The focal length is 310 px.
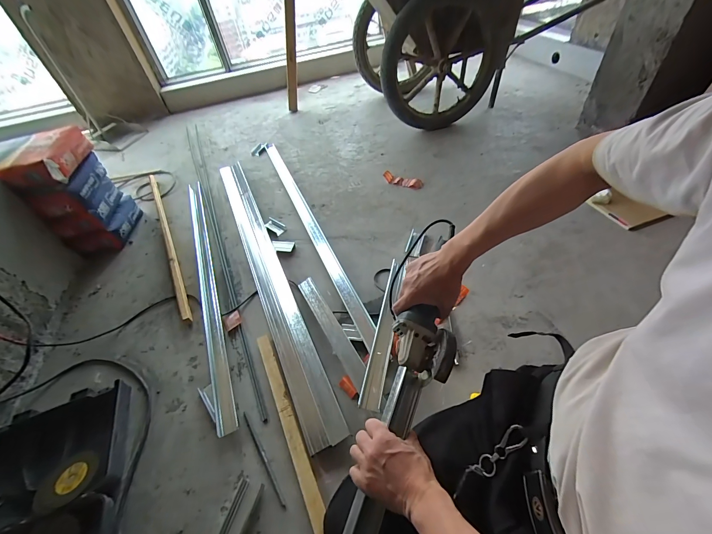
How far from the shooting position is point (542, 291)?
0.89m

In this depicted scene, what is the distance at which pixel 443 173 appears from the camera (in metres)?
1.32

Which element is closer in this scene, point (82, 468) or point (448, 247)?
point (448, 247)

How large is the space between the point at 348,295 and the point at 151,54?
198.8 cm

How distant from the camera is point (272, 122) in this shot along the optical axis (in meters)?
1.85

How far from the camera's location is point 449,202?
120.7 centimetres

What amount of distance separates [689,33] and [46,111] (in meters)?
3.16

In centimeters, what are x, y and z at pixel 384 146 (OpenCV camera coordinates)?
(13.8, -59.2, 152.9)

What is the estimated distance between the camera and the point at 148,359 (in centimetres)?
88.8

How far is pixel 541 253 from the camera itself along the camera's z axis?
3.132ft

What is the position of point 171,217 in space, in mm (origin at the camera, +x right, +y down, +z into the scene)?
(-778, -210, 1311)

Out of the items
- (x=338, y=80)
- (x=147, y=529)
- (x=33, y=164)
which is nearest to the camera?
(x=147, y=529)

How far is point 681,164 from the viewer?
277 millimetres

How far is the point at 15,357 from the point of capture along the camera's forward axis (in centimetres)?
84.9

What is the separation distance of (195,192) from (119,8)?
3.659 ft

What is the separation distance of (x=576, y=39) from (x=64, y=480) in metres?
2.85

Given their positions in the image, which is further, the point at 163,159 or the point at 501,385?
the point at 163,159

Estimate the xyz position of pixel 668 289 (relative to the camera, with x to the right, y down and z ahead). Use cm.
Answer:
(26.6, 1.9, 26.5)

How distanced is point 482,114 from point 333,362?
1.48 meters

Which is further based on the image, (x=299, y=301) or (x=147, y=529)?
(x=299, y=301)

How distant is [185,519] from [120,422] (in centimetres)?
27.4

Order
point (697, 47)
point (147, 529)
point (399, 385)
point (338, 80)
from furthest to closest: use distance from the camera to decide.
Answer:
1. point (338, 80)
2. point (697, 47)
3. point (147, 529)
4. point (399, 385)

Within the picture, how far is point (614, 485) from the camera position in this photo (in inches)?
10.41
